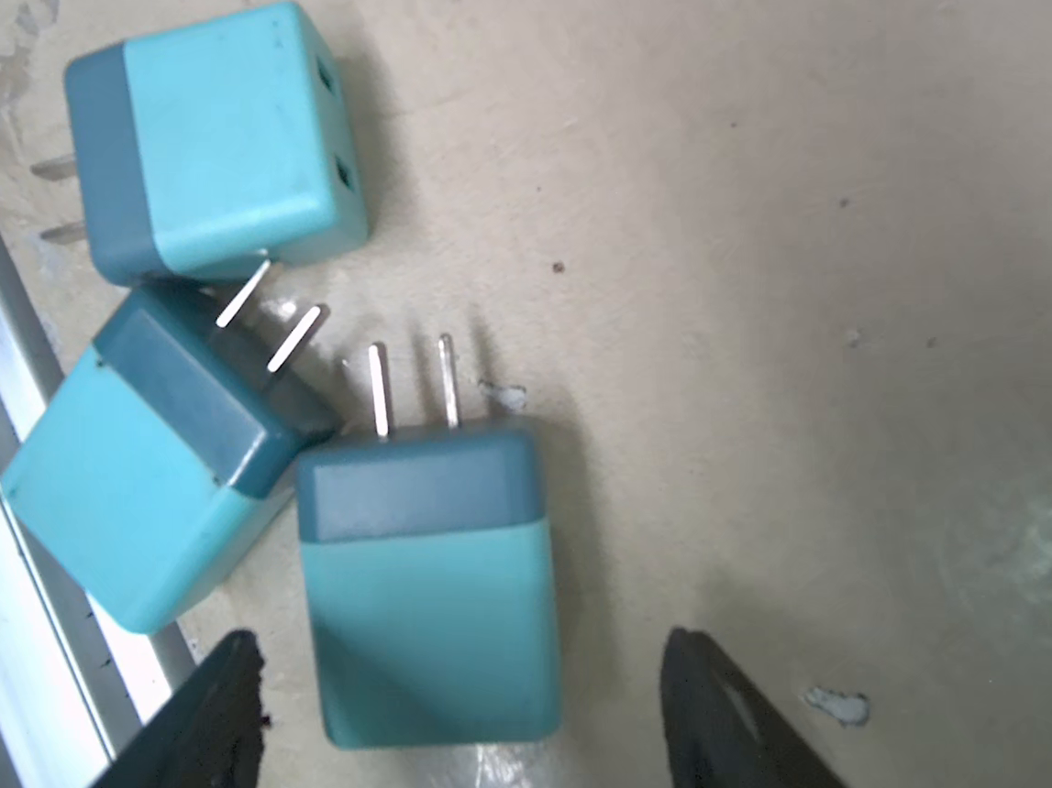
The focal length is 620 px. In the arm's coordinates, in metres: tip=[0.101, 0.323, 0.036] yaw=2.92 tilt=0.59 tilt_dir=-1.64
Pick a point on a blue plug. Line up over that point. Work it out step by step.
Blue plug: at (423, 526)
Where the gripper would land: (469, 668)
Gap right in the picture ~ -0.007 m
Gap up in the picture ~ 0.021 m
Picture right, in the arm's axes = (cos(yaw), sin(yaw)) = (cos(2.92), sin(2.92)) = (-0.976, 0.220)
Picture up, in the arm's axes = (-sin(yaw), cos(yaw)) = (-0.220, -0.976)
Move = gap right * picture right + gap up * picture up = -0.007 * (-0.976, 0.220) + 0.021 * (-0.220, -0.976) = (0.002, -0.022) m
New position = tip + move = (0.101, 0.323) + (0.002, -0.022) = (0.103, 0.301) m
Distance to move = sqrt(0.002**2 + (-0.022)**2) = 0.022 m
Lined up to begin with (within 0.02 m)? 0.022 >= 0.02, so no
